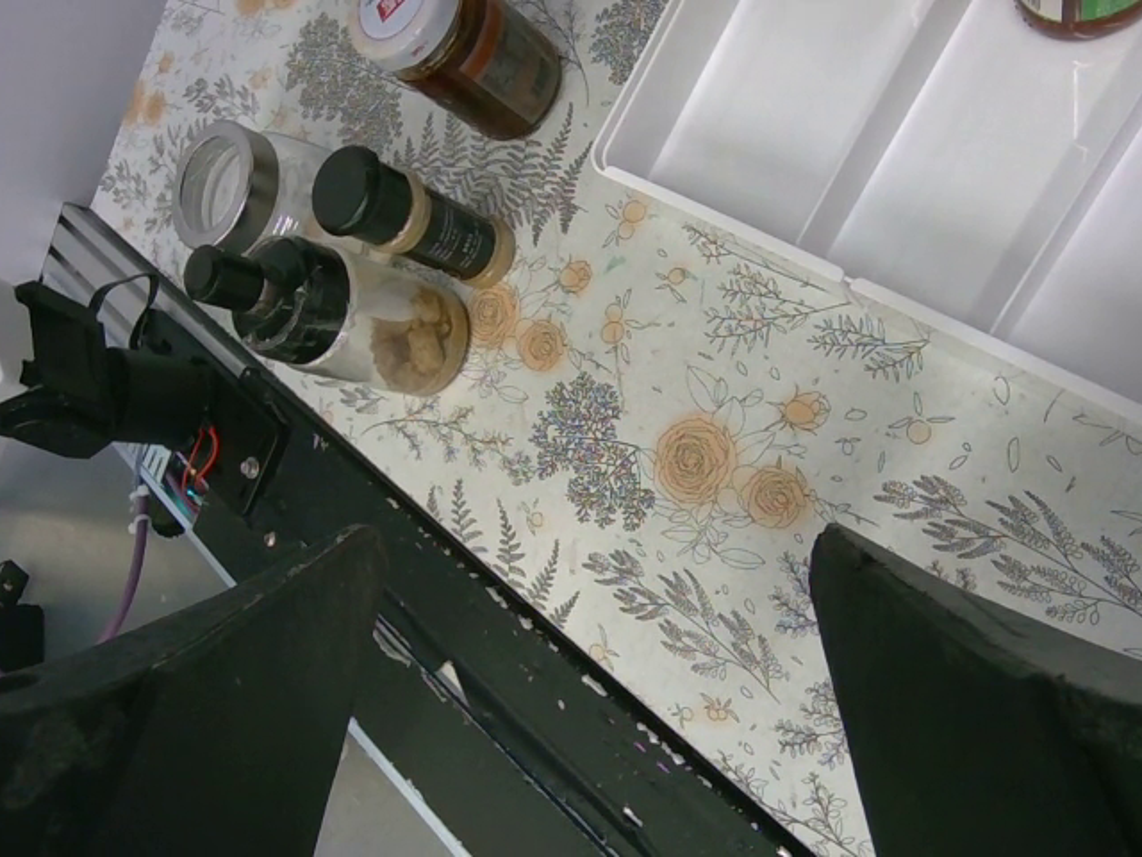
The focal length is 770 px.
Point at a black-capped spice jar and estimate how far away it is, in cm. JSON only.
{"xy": [377, 206], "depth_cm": 33.5}
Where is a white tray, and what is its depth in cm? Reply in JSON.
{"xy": [1082, 191], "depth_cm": 27.6}
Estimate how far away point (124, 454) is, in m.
0.604
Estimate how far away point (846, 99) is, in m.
0.330
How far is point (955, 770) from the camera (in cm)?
8.7
